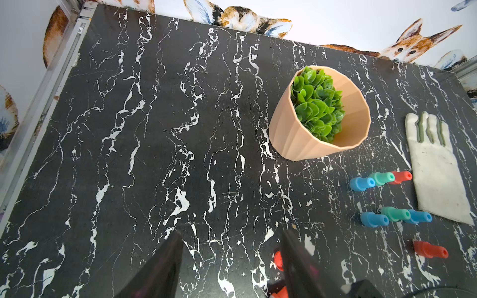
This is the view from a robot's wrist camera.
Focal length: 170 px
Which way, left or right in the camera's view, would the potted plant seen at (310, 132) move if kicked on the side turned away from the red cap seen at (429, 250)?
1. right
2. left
1
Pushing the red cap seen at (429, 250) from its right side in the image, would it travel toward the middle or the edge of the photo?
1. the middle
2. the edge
1
